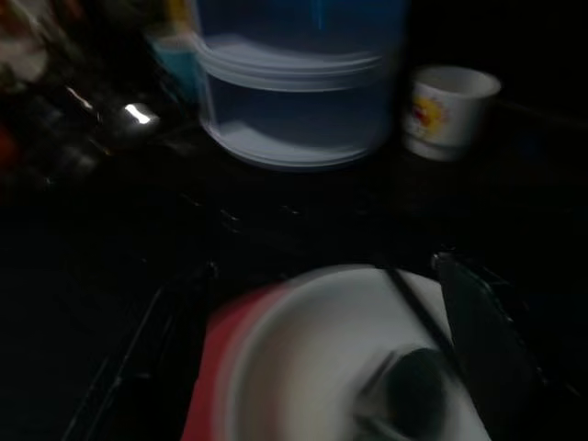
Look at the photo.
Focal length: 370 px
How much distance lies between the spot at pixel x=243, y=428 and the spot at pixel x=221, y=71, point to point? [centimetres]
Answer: Roughly 31.8 cm in a straight line.
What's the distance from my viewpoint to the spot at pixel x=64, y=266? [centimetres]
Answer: 29.9 cm from the camera.
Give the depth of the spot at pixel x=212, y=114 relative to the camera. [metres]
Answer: Depth: 0.431 m.
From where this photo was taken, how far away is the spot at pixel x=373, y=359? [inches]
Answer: I'd estimate 8.4 in.
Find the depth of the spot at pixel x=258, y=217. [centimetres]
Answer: It's about 35.7 cm away.
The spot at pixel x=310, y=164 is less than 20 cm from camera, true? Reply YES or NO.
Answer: NO
